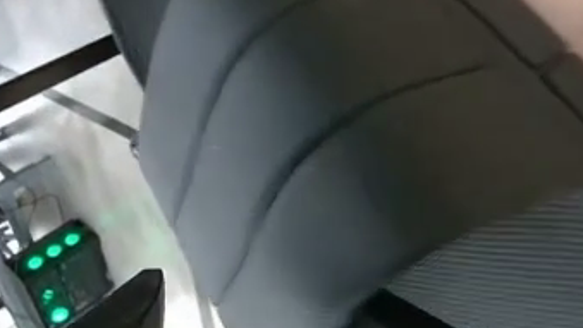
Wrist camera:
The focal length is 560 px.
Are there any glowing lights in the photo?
Yes, there are green ones.
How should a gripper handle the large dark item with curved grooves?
Grip it firmly by an edge without squeezing so hard that its surface gets dented.
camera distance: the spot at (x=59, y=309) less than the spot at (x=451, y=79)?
No
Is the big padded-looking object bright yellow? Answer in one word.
No
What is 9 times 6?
It is 54.
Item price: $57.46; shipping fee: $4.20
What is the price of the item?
The item's price is $57.46.
